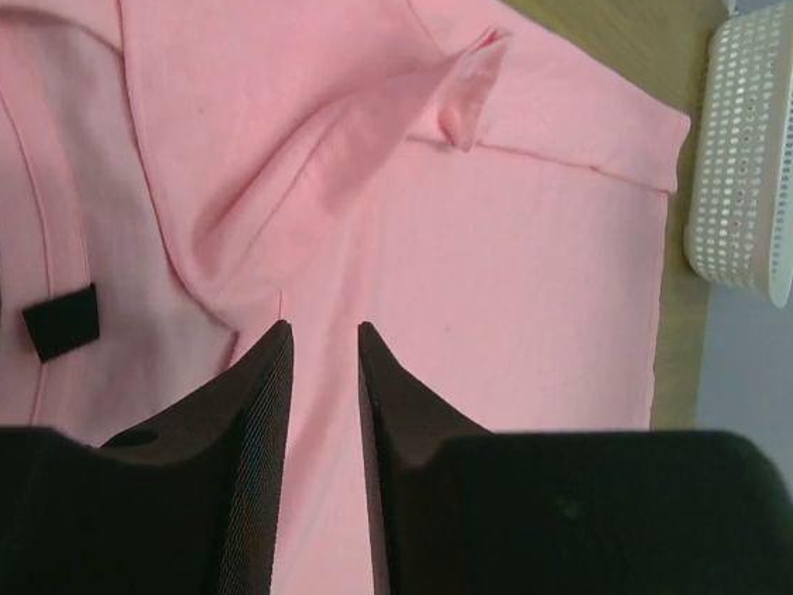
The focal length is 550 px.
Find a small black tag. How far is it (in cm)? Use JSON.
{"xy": [64, 323], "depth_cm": 15.2}
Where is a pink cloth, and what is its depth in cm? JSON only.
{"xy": [243, 123], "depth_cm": 19.2}
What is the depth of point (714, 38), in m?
0.64
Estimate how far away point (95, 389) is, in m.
0.16
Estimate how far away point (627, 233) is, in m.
0.49
